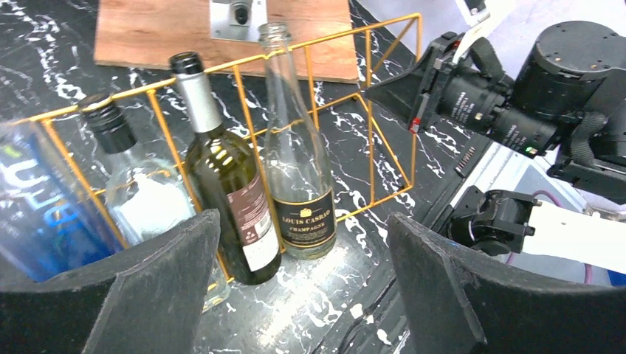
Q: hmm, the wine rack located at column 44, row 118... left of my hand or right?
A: Left.
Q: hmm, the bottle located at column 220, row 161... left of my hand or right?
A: Left.
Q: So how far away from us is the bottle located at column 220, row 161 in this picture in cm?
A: 31.9 centimetres.
